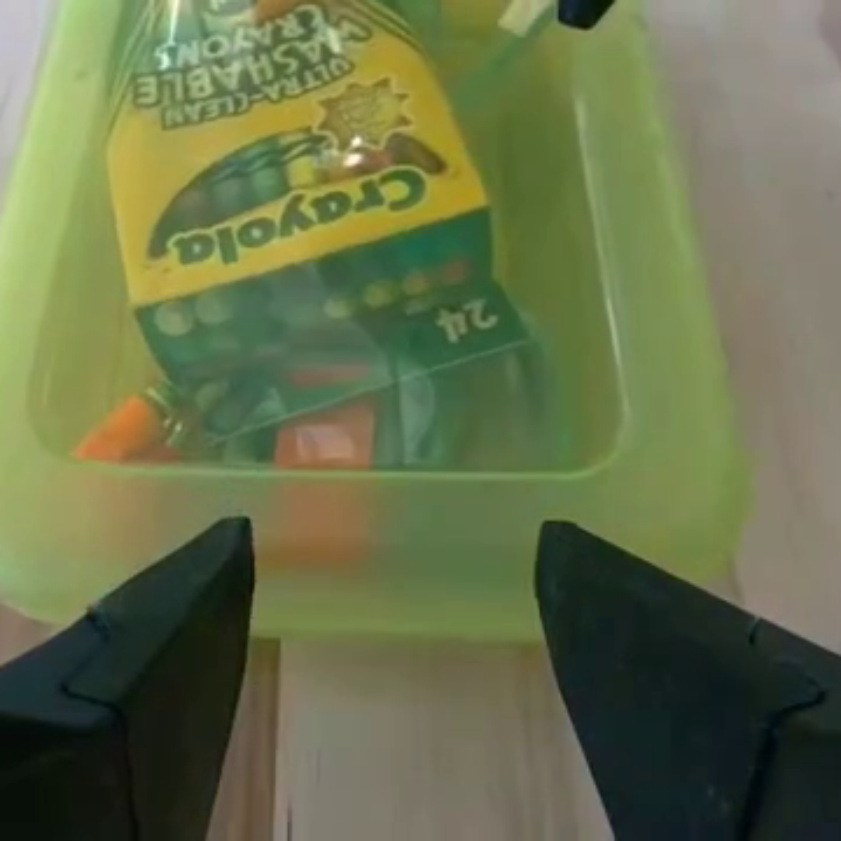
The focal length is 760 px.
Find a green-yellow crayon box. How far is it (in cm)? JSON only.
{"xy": [300, 199], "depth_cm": 14.8}
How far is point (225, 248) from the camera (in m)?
0.148
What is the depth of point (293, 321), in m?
0.149
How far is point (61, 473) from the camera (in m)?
0.141
